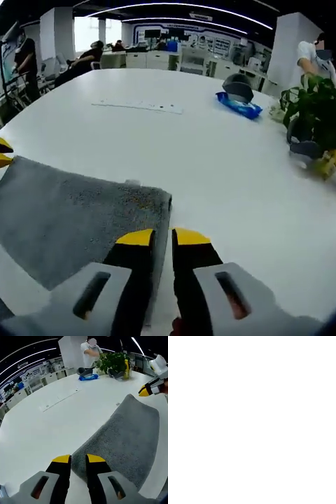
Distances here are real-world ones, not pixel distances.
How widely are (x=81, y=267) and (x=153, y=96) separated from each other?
0.49 meters

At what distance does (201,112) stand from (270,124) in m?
0.28

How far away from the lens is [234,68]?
6.215 feet

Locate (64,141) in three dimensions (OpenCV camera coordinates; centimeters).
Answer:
(-23.1, -5.8, 27.0)

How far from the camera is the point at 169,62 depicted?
2.05m

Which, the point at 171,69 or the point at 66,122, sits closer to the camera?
the point at 66,122

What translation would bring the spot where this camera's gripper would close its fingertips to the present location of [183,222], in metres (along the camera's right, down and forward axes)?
(0.018, 0.020, 0.055)

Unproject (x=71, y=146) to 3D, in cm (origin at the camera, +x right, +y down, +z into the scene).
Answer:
(-20.3, -4.4, 26.1)

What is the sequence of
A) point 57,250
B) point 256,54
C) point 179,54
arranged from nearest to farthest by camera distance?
point 57,250
point 179,54
point 256,54

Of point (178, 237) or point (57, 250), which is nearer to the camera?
point (178, 237)

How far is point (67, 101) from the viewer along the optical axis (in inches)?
16.61

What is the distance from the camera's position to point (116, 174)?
22.6 cm

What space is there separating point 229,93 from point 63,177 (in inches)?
20.72

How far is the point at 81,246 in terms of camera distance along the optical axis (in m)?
0.14

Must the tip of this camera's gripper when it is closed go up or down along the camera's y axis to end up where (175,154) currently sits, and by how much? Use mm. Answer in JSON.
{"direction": "up", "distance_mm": 76}

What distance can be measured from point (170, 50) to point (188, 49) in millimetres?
912

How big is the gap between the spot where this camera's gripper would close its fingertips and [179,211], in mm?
67

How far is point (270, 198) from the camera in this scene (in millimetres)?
218

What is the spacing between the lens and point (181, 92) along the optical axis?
50.1cm

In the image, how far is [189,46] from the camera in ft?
7.31

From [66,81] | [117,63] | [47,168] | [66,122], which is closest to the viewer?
[47,168]

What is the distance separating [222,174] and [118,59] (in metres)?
3.38

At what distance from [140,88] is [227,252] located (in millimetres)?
574

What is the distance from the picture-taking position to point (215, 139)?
315 mm

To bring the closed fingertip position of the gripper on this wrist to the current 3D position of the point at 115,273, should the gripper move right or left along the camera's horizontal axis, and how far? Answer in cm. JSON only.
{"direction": "left", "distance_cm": 2.6}

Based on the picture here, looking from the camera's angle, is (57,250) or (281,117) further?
(281,117)

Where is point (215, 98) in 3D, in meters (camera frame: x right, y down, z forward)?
(0.183, -0.259, 0.498)
